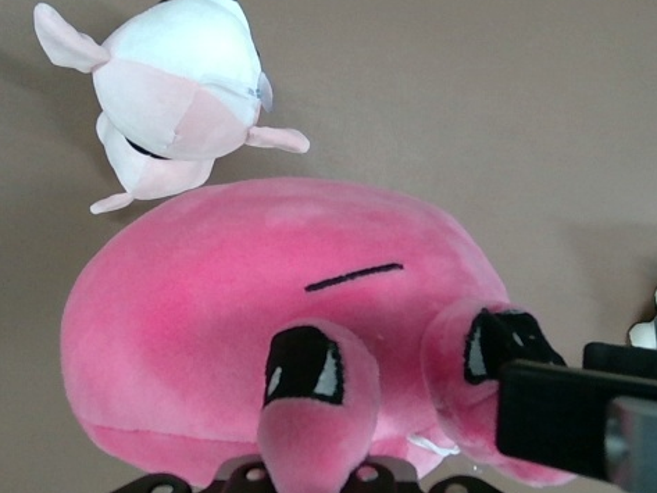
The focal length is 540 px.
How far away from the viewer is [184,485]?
0.387 feet

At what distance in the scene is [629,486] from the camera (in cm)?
10.6

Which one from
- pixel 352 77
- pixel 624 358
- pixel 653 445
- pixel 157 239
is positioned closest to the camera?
pixel 653 445

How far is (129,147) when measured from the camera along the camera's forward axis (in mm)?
401

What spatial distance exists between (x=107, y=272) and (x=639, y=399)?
0.523ft

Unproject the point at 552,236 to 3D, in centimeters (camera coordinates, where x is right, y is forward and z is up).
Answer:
(27.4, 64.4, 1.2)

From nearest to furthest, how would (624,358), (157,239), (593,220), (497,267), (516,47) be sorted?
1. (624,358)
2. (157,239)
3. (516,47)
4. (497,267)
5. (593,220)

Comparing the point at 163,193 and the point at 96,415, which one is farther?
the point at 163,193

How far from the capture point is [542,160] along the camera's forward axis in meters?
0.619

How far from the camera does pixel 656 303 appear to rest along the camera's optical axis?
28.68 inches

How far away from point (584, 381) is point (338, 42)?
0.458 metres

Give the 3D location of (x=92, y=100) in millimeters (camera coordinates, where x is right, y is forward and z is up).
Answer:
(-192, 450, 119)

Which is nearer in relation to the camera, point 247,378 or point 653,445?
point 653,445

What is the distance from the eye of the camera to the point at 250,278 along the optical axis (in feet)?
0.561

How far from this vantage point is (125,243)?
18.9 cm

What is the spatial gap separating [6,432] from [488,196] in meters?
0.521

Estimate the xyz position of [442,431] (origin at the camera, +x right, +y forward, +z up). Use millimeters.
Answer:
(33, 153, -53)

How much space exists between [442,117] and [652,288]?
0.416 metres

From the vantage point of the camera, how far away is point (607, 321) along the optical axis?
2.305 feet

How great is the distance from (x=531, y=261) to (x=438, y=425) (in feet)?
1.733

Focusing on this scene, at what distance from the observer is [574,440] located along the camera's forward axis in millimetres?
117

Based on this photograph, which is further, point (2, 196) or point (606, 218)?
point (606, 218)

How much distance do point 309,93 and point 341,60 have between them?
1.80 inches
